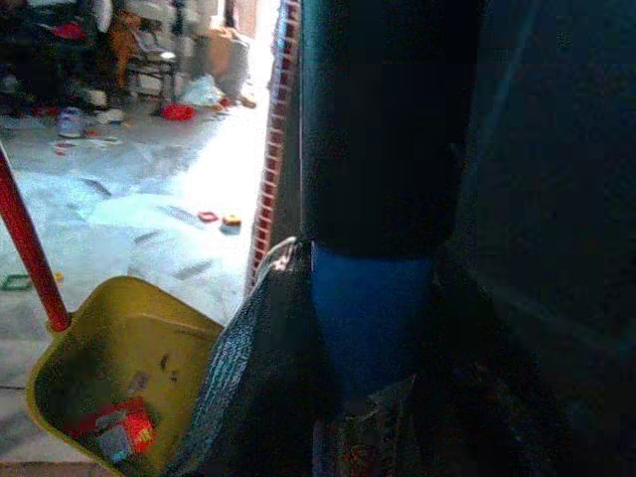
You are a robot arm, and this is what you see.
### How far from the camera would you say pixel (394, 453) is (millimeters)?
Around 74 millimeters.

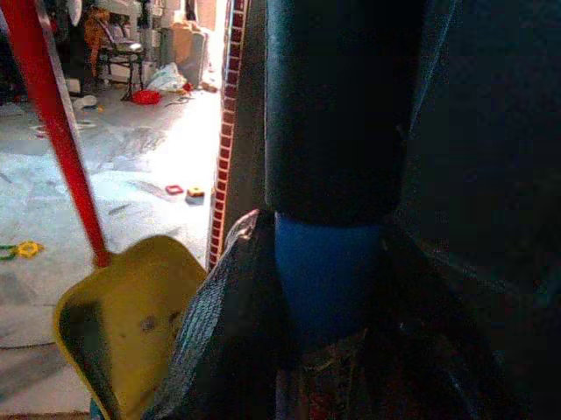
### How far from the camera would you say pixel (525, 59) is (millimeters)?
Around 345 millimeters.

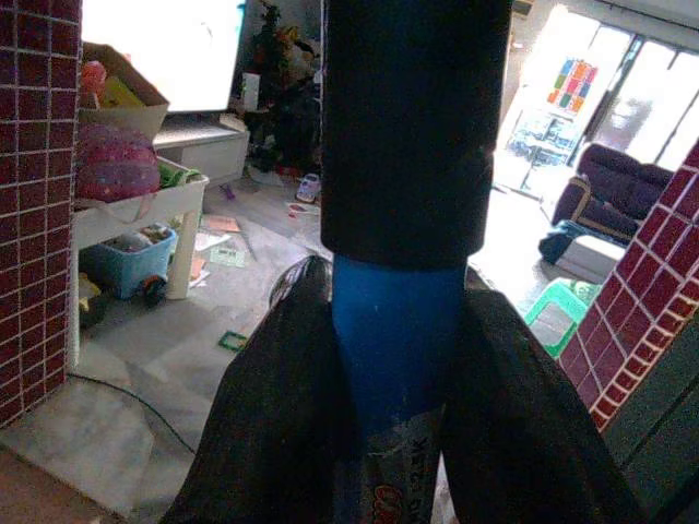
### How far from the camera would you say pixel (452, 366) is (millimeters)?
Around 70 millimeters.

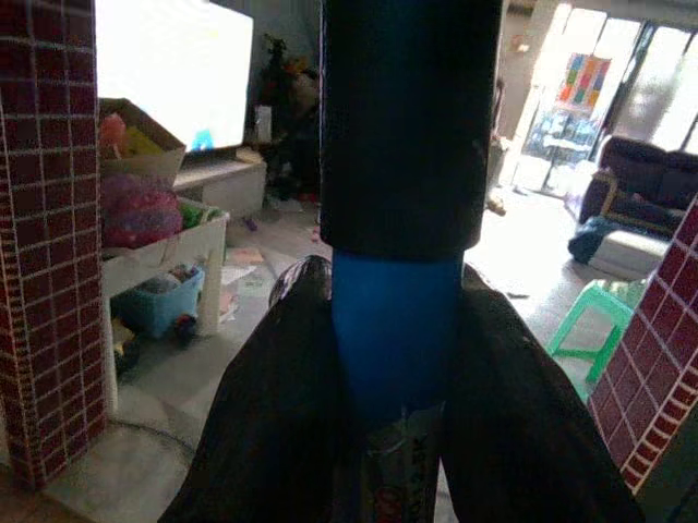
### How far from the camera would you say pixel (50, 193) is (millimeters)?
Around 681 millimeters.

